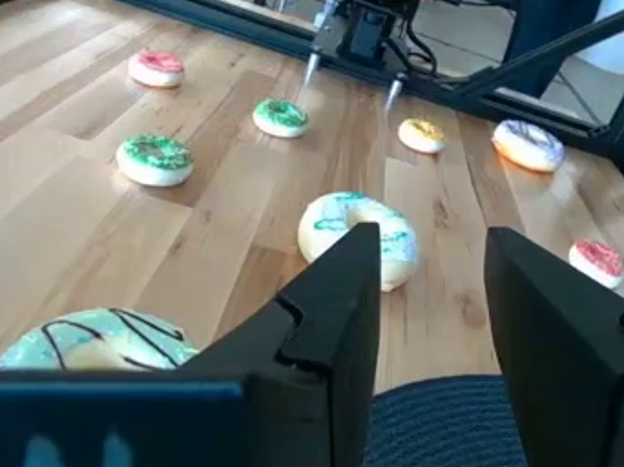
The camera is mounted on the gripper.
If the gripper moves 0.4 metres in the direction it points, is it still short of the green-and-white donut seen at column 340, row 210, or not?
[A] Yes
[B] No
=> [B] No
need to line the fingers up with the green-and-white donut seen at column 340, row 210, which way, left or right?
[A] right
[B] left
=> [B] left
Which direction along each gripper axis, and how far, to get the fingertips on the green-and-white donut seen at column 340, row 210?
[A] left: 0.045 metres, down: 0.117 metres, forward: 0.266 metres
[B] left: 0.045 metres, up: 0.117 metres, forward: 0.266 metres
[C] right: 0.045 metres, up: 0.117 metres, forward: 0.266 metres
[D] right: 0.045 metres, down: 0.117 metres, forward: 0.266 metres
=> [A] left: 0.045 metres, down: 0.117 metres, forward: 0.266 metres
